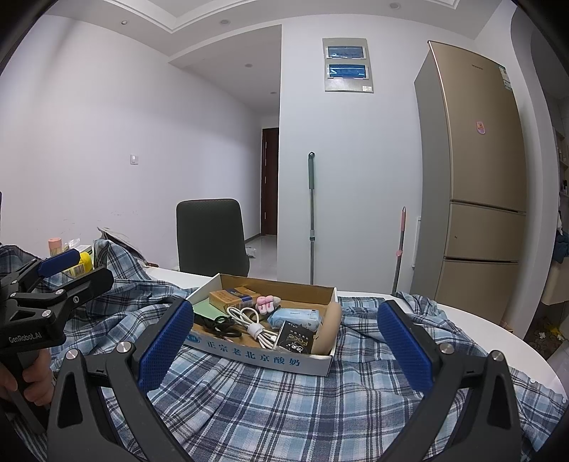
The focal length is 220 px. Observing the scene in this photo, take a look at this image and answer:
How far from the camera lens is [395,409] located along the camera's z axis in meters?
0.157

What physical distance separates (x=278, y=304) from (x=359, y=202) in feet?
3.648

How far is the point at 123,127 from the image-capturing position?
1315 mm

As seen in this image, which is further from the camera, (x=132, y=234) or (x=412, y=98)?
(x=132, y=234)

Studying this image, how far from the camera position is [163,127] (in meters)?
1.774

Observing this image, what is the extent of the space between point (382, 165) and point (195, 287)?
125.9 cm

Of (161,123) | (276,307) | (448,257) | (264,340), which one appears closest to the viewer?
(264,340)

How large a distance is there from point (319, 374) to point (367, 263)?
1.249 m

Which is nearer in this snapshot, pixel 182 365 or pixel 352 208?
pixel 182 365

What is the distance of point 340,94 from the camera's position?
3.928 ft

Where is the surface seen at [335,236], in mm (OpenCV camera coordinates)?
(343, -4, 1404)

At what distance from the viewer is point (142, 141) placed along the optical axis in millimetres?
1568

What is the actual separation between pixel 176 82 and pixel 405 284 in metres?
2.896

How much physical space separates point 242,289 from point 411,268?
1.285 m

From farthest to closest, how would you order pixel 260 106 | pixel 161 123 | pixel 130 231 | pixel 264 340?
pixel 260 106 → pixel 161 123 → pixel 130 231 → pixel 264 340

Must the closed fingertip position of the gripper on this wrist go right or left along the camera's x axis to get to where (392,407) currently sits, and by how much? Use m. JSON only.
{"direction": "right", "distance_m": 0.118}

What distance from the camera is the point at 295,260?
151.7 cm

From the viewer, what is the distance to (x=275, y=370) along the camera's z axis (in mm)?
247

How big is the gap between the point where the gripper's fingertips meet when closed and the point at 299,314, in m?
0.224

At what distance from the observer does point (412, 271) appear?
50.56 inches

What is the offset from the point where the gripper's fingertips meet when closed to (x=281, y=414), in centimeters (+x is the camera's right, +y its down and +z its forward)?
(-0.3, 15.2, 4.7)

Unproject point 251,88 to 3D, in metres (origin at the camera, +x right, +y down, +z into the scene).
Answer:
(-0.475, -2.201, 2.666)

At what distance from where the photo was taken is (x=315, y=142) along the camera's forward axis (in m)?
1.323

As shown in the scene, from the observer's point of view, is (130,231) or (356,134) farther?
(130,231)

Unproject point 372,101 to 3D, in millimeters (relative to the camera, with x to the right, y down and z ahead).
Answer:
(581, -894, 1143)

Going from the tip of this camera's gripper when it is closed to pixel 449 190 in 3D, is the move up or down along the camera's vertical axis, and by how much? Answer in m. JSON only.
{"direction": "up", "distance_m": 0.243}

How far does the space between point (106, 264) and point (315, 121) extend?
1.387 metres
